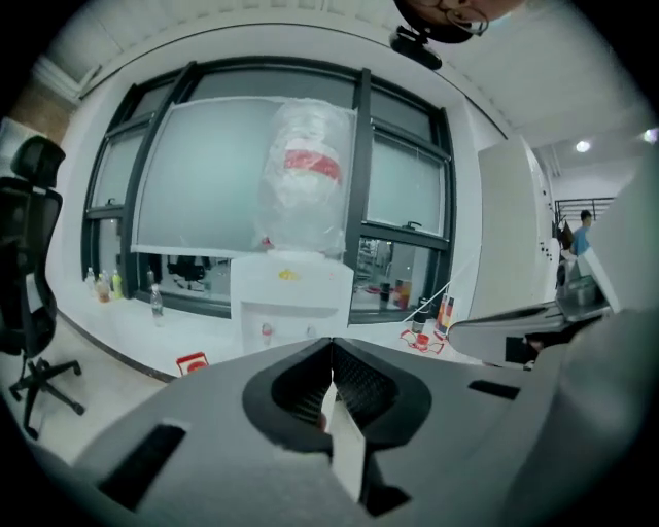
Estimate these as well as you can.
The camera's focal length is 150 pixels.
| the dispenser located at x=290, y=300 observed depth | 13.4 inches |
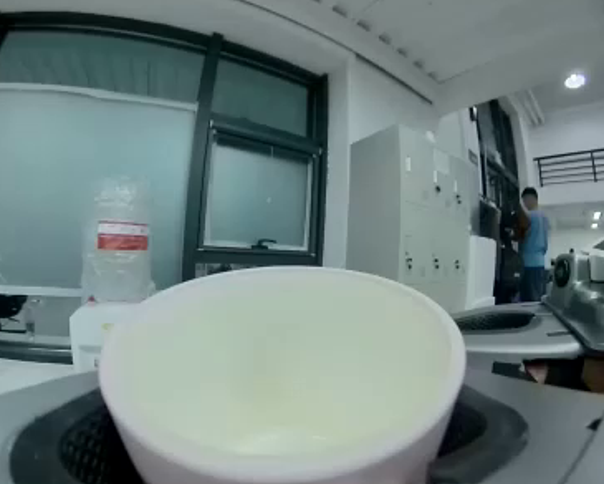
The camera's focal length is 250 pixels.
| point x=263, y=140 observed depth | 60.0 inches |
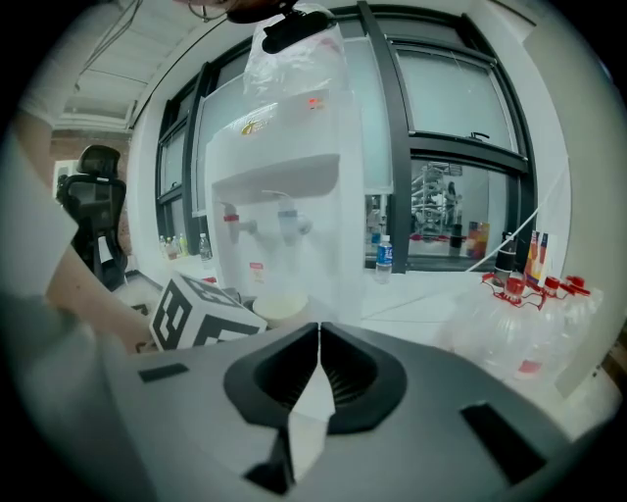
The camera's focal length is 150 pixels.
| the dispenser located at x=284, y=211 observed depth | 6.8 inches |
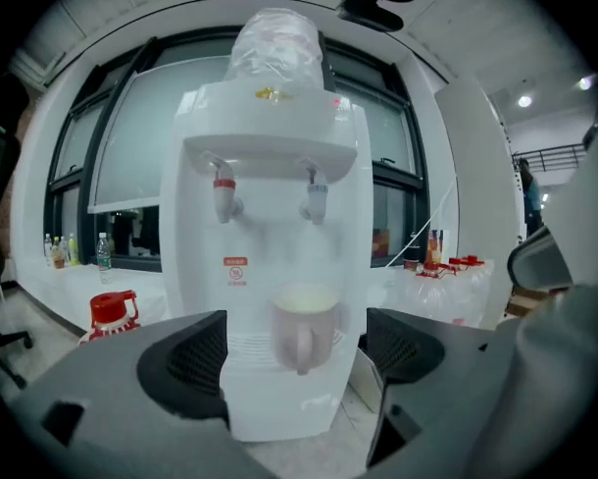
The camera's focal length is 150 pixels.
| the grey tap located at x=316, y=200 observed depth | 6.5 inches |
